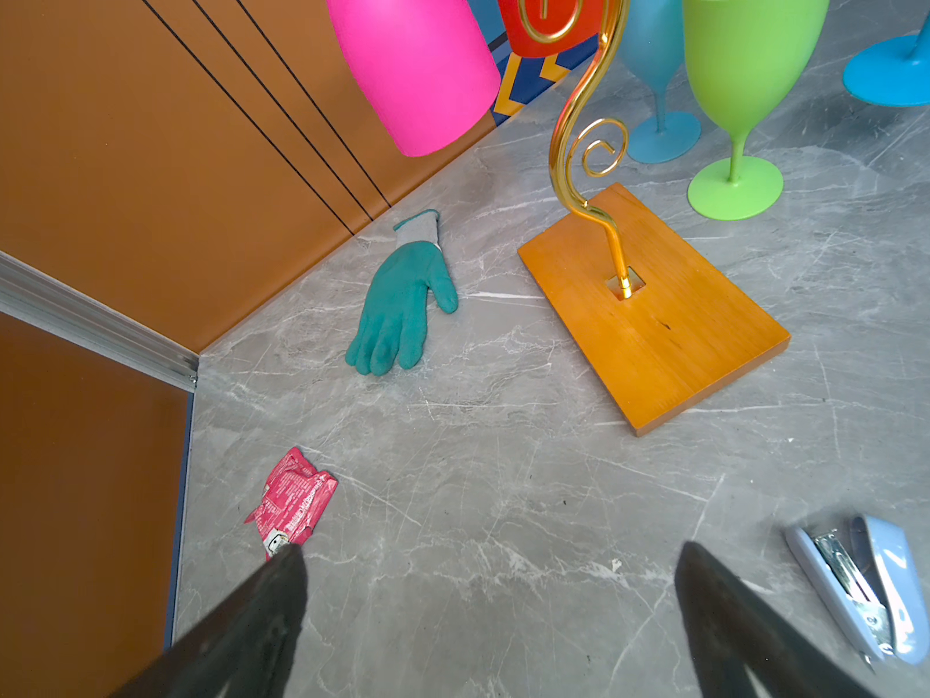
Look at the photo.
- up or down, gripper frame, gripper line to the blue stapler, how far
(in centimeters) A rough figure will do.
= down 10
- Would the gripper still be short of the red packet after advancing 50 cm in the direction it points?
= No
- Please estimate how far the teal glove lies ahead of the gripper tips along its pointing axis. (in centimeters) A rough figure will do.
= 32
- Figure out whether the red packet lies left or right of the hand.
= left
